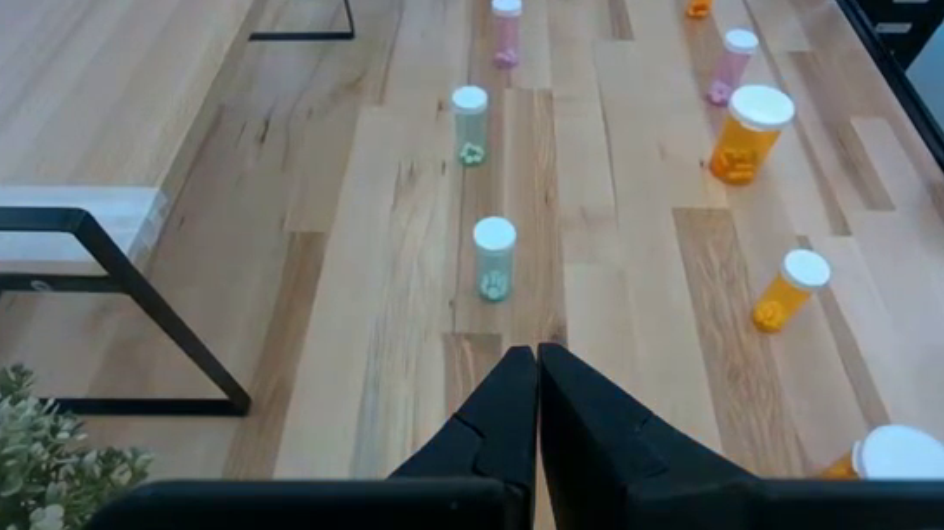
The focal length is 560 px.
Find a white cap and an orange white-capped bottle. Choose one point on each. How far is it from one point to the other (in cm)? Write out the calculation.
White cap: at (898, 454), depth ≈ 26.5 cm
Orange white-capped bottle: at (801, 277), depth ≈ 33.0 cm
Offset in the image plane ≈ 8.4 cm
Depth offset = 33.0 - 26.5 = 6.5 cm
Straight-line distance = √(offset in the image plane² + depth offset²) = √(8.4² + 6.5²) = 10.6 cm
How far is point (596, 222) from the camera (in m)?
0.433
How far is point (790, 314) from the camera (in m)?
0.361
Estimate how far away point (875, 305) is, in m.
0.388
